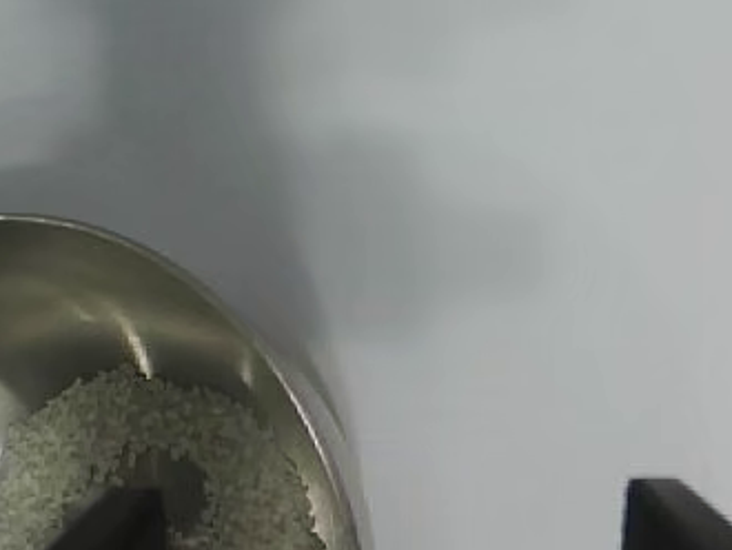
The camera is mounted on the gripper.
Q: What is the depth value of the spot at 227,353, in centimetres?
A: 35.0 centimetres
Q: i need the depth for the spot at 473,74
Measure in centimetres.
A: 35.2 centimetres
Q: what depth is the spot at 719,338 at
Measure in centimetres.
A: 32.8 centimetres
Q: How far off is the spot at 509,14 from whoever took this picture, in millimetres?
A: 351 millimetres
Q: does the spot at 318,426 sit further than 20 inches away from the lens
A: no
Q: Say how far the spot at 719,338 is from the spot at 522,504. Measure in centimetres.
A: 7.5 centimetres
